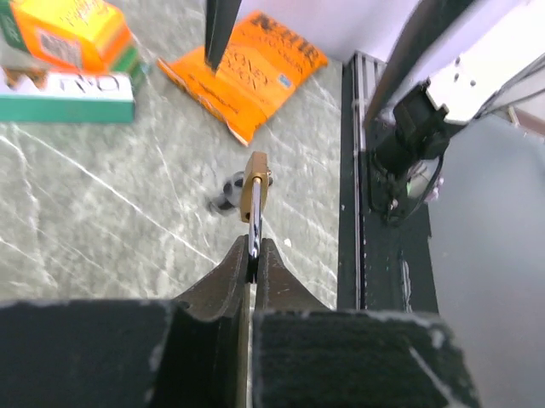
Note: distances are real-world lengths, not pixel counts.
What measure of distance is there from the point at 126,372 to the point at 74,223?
371mm

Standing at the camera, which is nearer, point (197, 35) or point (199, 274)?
point (199, 274)

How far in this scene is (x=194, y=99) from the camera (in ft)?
1.597

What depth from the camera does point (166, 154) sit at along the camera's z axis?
1.399 feet

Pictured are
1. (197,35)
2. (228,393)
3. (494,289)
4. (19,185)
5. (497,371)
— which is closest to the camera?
(228,393)

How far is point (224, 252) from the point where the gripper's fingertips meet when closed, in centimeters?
24.9

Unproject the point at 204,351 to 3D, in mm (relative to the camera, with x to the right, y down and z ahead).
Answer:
(-10, 22, 50)

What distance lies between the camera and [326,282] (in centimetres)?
41.9

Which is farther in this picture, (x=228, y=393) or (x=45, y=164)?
(x=45, y=164)

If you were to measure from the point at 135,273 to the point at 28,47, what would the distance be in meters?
0.324

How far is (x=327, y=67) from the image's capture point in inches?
25.42

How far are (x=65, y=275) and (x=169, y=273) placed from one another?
0.322 feet

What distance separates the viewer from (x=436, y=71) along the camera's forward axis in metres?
0.717

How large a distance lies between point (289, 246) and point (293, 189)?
88 mm

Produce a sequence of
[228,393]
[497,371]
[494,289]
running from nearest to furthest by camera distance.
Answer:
[228,393] < [497,371] < [494,289]

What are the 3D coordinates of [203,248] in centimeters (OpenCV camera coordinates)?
(-7.9, 4.9, 38.4)

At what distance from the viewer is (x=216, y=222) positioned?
1.331 ft

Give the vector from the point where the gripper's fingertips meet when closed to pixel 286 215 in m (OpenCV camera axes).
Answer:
(0.026, -0.005, 0.297)

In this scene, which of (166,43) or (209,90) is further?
(166,43)

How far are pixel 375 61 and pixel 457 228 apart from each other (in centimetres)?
39.6

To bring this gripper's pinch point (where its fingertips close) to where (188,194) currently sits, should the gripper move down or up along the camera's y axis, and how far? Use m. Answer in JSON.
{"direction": "up", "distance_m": 0.032}

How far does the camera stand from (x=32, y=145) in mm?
371

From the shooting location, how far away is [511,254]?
0.566 m

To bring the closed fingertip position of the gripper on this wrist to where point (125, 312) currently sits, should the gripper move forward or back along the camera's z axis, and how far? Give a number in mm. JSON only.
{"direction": "back", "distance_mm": 115}

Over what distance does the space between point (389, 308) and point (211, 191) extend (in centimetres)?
27.5

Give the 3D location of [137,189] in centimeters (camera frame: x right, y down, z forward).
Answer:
(-15.7, -1.9, 39.0)

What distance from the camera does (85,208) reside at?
359 millimetres
